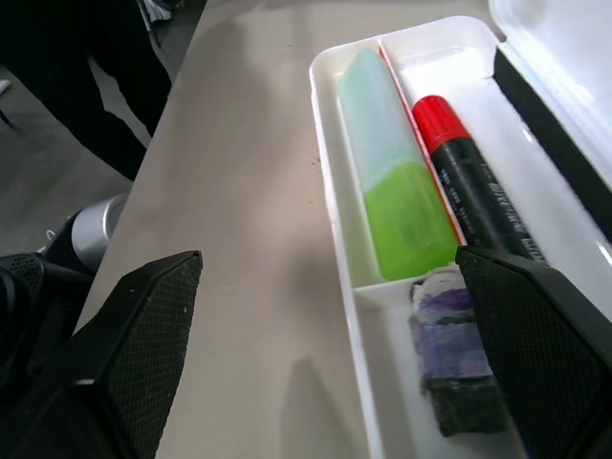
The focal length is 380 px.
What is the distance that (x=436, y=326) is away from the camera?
0.087 meters

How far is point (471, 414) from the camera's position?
78mm

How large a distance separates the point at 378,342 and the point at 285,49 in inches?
6.53

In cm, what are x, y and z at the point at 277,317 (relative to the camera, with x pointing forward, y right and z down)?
(12.1, -0.8, 2.8)

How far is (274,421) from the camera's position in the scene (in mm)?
103

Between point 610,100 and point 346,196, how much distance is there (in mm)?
82

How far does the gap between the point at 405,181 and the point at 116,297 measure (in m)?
0.089

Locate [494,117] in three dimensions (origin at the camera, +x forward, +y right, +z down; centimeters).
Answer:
(14.1, 7.3, -4.2)

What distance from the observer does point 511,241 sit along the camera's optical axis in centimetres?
9.6

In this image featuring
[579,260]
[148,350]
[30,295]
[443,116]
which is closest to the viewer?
[148,350]

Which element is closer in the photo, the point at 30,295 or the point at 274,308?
the point at 274,308

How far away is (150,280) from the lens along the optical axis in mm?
74

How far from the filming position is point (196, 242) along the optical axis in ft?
0.481

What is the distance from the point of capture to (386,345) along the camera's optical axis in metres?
0.106

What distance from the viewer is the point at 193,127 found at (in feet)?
0.608

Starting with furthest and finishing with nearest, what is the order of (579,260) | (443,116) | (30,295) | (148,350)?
1. (30,295)
2. (443,116)
3. (579,260)
4. (148,350)

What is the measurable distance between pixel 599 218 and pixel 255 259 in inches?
4.19

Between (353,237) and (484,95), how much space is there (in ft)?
0.262

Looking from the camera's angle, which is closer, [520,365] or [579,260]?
[520,365]

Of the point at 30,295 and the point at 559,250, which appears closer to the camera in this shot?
the point at 559,250

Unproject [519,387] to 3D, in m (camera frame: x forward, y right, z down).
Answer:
(0.074, 0.043, 0.031)

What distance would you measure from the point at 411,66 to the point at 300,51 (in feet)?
0.210

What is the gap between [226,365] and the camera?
116mm
